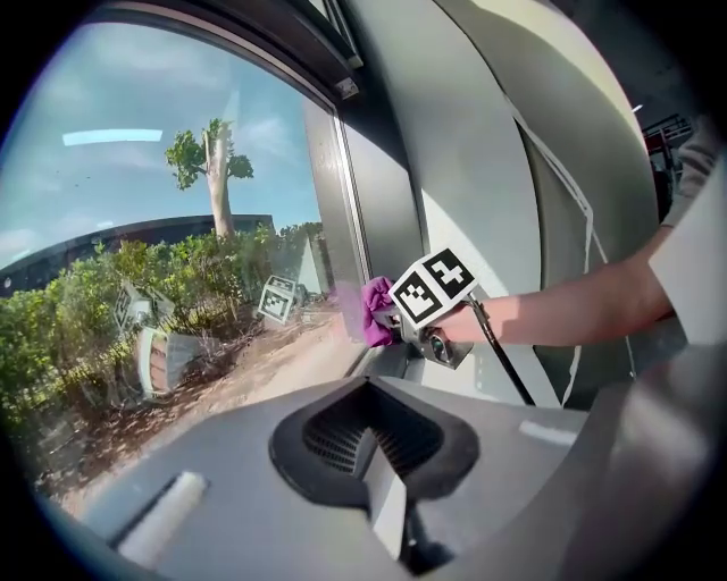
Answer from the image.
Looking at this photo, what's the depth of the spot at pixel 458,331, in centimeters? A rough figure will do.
22 cm

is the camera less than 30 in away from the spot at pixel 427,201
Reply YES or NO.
YES

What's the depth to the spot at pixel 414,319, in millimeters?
217 mm

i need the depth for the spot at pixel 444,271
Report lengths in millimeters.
188 mm

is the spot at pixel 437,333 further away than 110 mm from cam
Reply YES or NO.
YES

